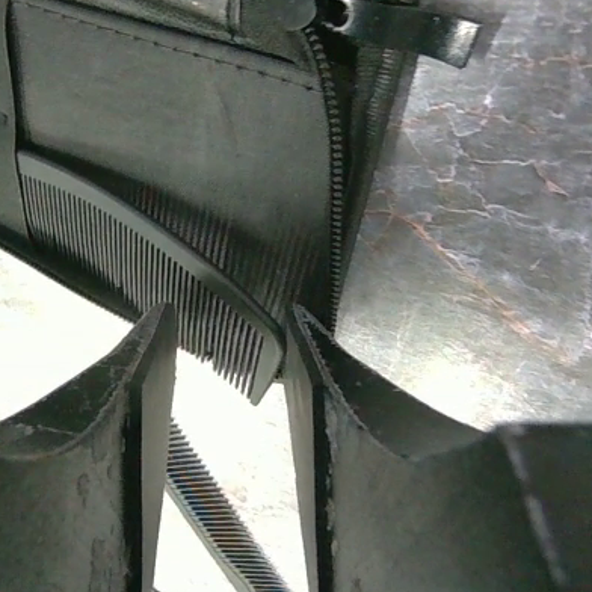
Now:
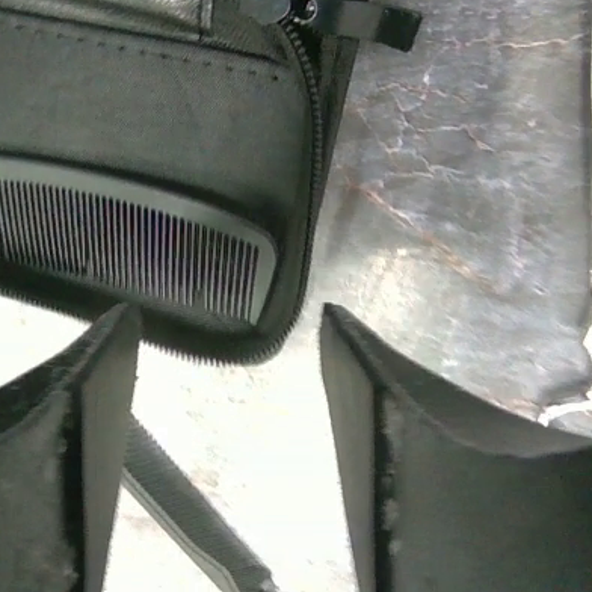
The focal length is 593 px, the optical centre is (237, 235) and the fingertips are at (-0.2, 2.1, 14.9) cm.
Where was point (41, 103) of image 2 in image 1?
[84, 94]
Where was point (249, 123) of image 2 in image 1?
[275, 131]
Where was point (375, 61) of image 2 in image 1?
[428, 75]
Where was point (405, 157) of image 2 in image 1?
[458, 190]
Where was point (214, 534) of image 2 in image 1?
[241, 548]
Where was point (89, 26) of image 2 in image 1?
[126, 18]
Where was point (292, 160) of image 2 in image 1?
[315, 175]
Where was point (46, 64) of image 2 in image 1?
[87, 54]
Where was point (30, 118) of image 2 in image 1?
[75, 108]
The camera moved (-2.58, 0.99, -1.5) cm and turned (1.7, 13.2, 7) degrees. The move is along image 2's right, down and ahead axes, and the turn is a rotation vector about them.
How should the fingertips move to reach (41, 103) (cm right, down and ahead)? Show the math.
Same point in image 1: (84, 94)
Lens distortion: small
Corrected for the turn = (84, 94) rotated by (-1.7, -13.2, -7) degrees = (-89, 130)
Shift in x = -89 − 41 = -130 px
Pixels from centre = -89 − 237 = -326 px
Depth = (focal length × move right − pixels from centre × move ahead) ÷ shift = (593 × (-2.58) − (-326) × (-1.5)) ÷ (-130) = (-1529.94 − 489) ÷ (-130) = -2018.94 ÷ (-130) = 15.5 cm
Right of the camera = (x − centre x) × depth ÷ focal length = (41 − 237) × 15.5 ÷ 593 = -5.1 cm
Down from the camera = (y − centre y) × depth ÷ focal length = (103 − 235) × 15.5 ÷ 593 = -3.5 cm
From the fingertips = (right, down, depth) − fingertips = (-5.1, -3.5, 15.5) − (-0.2, 2.1, 14.9) = (-4.9, -5.6, 0.6) cm
Is that point where the fingertips would close? no
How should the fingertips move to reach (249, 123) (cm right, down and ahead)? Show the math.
Same point in image 1: (275, 131)
Lens distortion: small
Corrected for the turn = (275, 131) rotated by (-1.7, -13.2, -7) degrees = (126, 152)
Shift in x = 126 − 249 = -123 px
Pixels from centre = 126 − 237 = -111 px
Depth = (focal length × move right − pixels from centre × move ahead) ÷ shift = (593 × (-2.58) − (-111) × (-1.5)) ÷ (-123) = (-1529.94 − 166.5) ÷ (-123) = -1696.44 ÷ (-123) = 13.8 cm
Right of the camera = (x − centre x) × depth ÷ focal length = (249 − 237) × 13.8 ÷ 593 = 0.3 cm
Down from the camera = (y − centre y) × depth ÷ focal length = (123 − 235) × 13.8 ÷ 593 = -2.6 cm
From the fingertips = (right, down, depth) − fingertips = (0.3, -2.6, 13.8) − (-0.2, 2.1, 14.9) = (0.5, -4.7, -1.1) cm
Is that point where the fingertips would close? no
